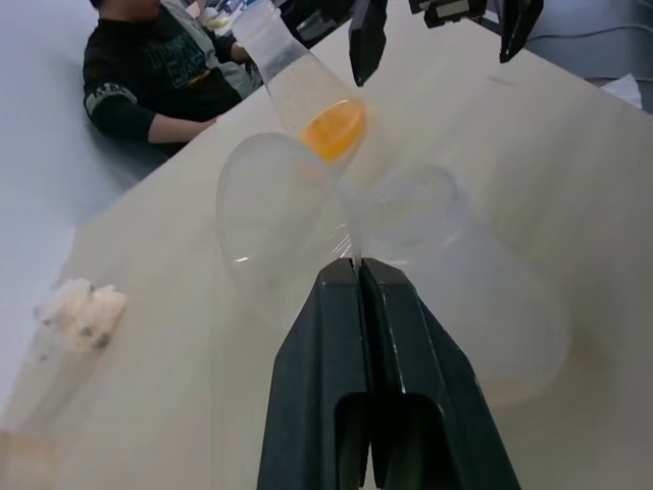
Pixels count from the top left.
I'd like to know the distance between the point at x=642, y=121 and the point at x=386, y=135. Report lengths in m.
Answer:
Around 0.218 metres, point to point.
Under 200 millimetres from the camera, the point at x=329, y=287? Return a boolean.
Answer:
true
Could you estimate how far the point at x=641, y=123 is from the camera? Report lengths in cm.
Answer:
27.5 centimetres from the camera.
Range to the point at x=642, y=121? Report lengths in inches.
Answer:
10.8 inches or so.
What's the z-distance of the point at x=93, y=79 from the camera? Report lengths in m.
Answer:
The point at x=93, y=79 sits about 1.015 metres away.
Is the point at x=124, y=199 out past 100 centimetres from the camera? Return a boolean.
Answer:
false
